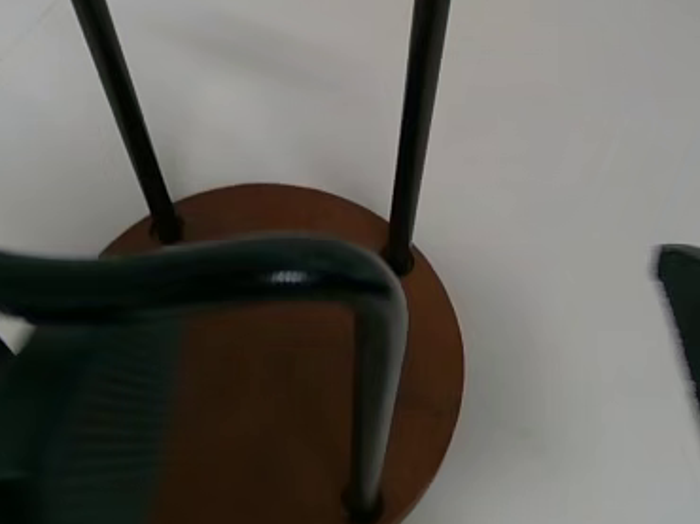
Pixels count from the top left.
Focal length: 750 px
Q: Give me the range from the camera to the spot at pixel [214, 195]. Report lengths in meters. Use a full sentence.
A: The spot at pixel [214, 195] is at a depth of 0.22 meters.
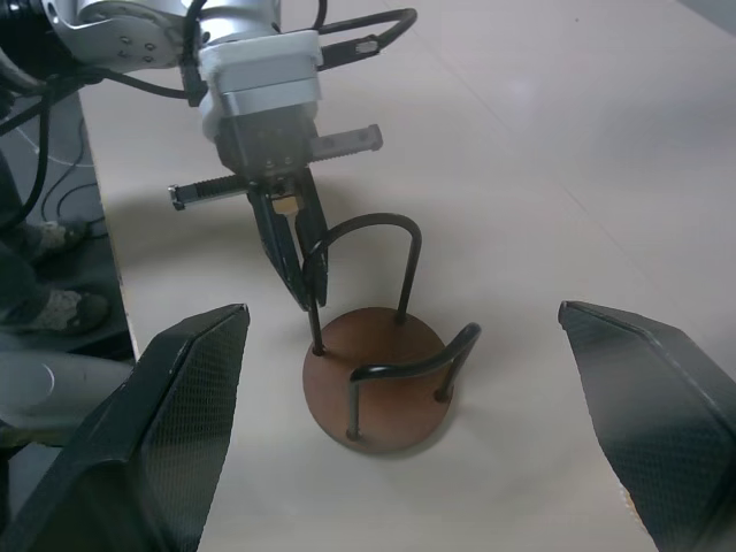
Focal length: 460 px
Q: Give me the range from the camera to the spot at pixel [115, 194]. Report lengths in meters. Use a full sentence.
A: The spot at pixel [115, 194] is at a depth of 0.39 meters.
